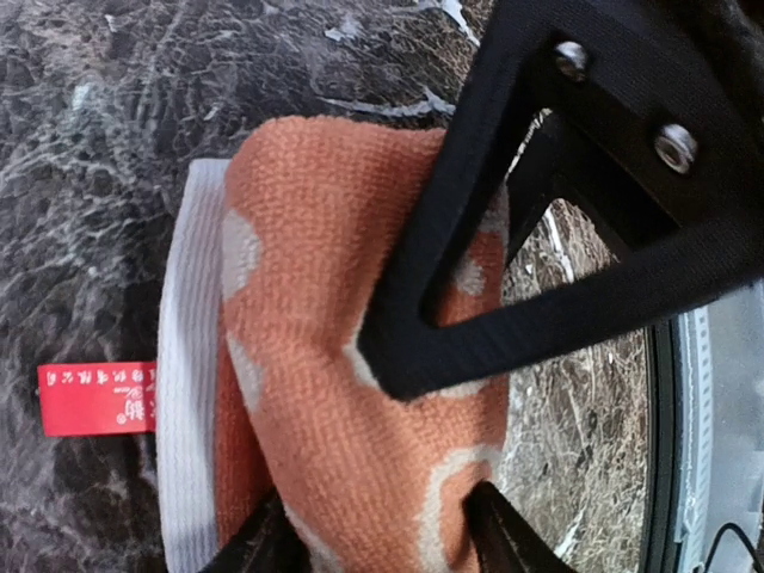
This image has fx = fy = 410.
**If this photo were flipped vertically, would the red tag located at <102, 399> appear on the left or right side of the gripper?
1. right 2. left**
2

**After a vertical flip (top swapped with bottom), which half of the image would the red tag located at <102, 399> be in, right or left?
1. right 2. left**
2

